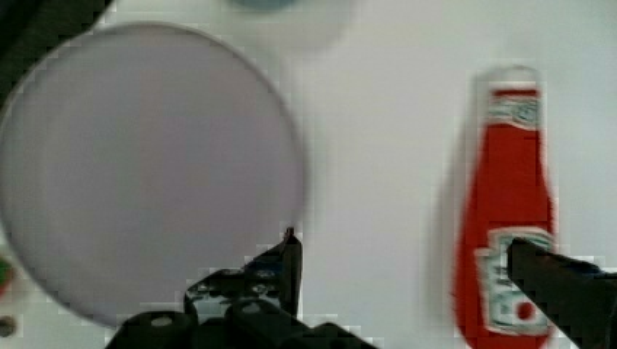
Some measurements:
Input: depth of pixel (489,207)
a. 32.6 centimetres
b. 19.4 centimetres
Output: a
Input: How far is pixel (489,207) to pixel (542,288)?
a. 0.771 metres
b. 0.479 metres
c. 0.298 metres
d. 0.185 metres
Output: d
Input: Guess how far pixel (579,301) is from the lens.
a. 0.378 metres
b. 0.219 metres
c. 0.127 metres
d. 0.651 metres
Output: c
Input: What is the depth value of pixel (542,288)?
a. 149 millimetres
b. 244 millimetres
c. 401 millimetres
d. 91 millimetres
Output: a
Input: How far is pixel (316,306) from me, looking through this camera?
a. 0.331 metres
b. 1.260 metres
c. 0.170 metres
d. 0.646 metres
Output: a
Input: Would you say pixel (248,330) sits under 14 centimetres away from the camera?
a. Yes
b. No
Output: a
